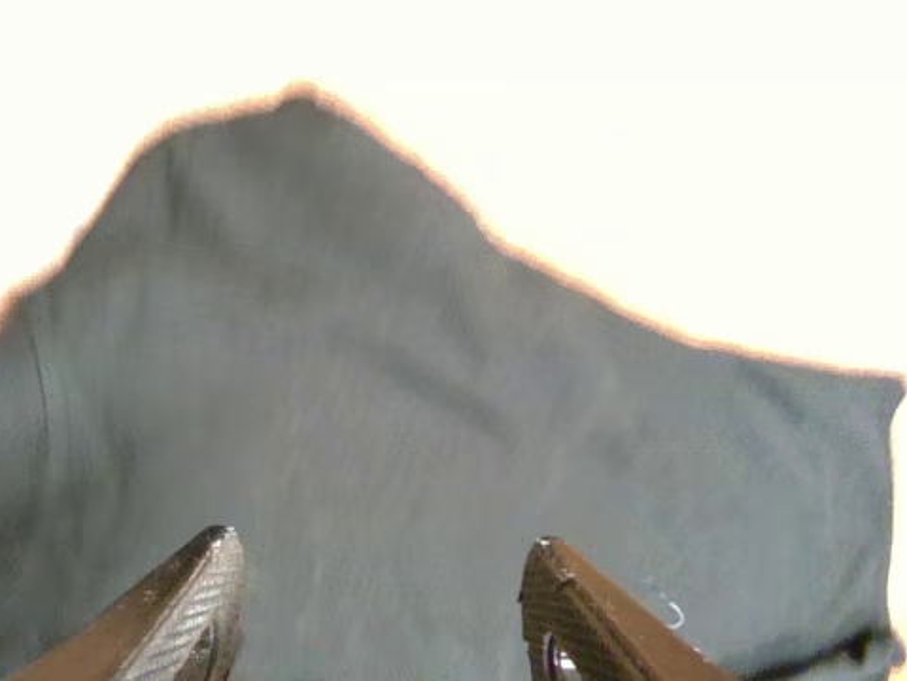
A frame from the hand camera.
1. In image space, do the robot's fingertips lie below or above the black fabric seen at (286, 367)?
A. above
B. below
B
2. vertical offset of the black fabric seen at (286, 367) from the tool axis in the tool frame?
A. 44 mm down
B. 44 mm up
A
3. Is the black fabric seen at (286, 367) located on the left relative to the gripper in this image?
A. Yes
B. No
A
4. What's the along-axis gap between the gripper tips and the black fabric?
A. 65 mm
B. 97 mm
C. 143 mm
C
